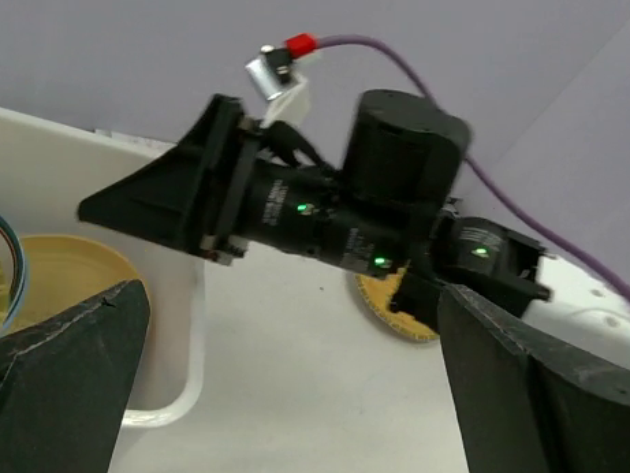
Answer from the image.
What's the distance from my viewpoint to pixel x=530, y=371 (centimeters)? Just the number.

8.8

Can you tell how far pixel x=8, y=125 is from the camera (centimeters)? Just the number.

46.2

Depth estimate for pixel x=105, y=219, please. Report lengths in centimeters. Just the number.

33.2

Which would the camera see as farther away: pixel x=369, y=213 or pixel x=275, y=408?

pixel x=275, y=408

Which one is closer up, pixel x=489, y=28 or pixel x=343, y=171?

pixel x=343, y=171

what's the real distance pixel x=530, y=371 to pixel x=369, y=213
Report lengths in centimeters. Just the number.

23.6

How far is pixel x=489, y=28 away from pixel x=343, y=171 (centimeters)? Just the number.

63.5

